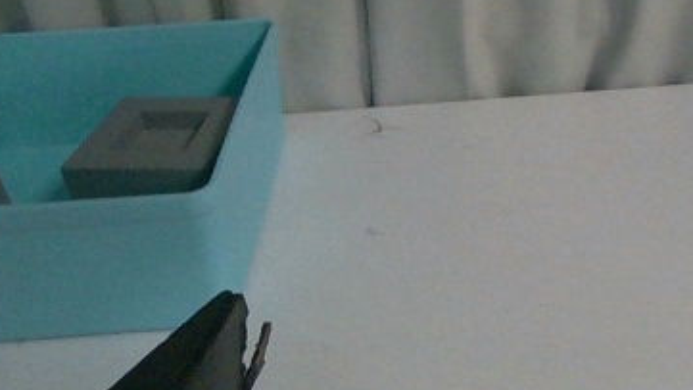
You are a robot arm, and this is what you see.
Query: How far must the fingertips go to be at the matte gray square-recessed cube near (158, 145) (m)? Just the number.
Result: 0.440
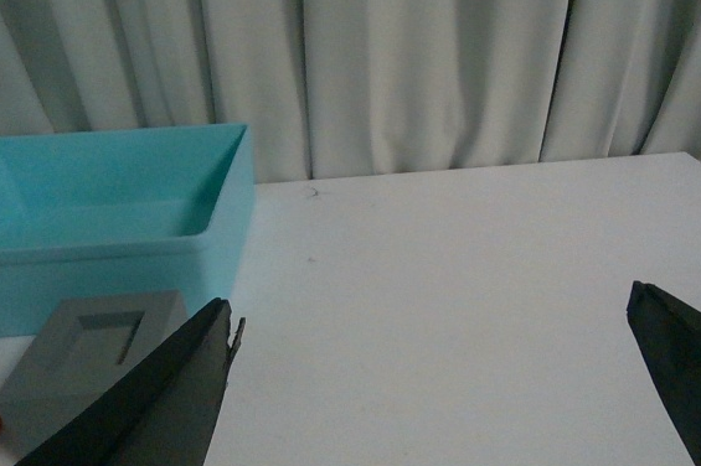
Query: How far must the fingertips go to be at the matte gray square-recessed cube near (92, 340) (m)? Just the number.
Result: 0.343
